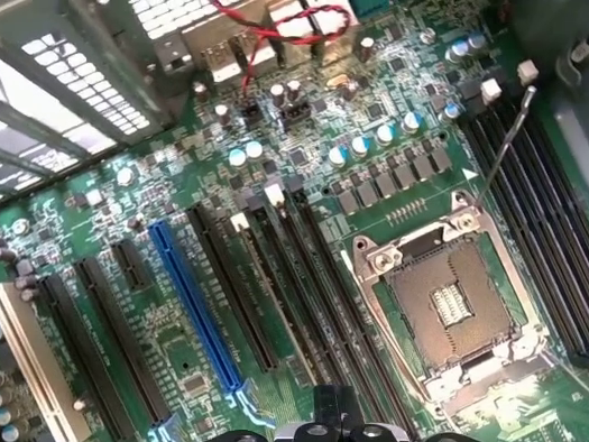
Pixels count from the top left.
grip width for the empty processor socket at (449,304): 5 centimetres
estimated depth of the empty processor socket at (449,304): 23 centimetres
